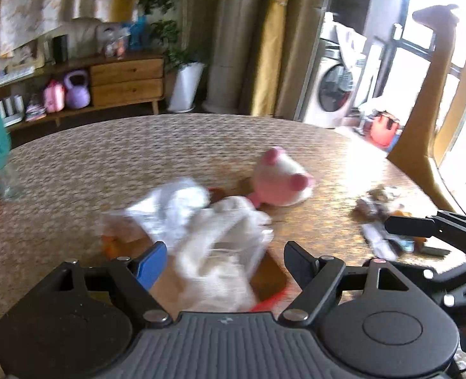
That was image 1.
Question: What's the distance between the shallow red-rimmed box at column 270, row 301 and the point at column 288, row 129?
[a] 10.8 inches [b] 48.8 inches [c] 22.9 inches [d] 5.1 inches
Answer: [c]

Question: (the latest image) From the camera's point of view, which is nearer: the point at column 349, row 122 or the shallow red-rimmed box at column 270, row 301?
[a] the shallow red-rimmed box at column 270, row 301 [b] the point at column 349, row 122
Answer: [a]

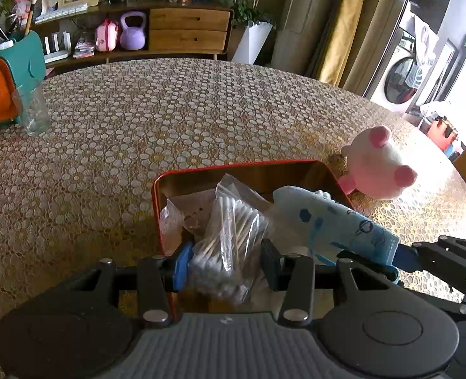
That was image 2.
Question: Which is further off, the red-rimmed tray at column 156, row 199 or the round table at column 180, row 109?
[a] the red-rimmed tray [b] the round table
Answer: [b]

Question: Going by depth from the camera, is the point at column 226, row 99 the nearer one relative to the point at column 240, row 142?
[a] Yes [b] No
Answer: [b]

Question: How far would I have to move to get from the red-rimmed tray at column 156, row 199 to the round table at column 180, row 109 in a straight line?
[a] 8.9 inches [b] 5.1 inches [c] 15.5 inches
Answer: [a]

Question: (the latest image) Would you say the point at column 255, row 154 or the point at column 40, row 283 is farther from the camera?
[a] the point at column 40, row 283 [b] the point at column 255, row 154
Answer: [b]

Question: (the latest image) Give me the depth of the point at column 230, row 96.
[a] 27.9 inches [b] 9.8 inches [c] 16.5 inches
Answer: [c]

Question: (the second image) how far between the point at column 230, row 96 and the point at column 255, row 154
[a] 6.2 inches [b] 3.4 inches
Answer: [a]

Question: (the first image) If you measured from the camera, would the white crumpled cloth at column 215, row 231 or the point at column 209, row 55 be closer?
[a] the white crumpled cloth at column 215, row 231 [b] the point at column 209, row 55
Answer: [a]

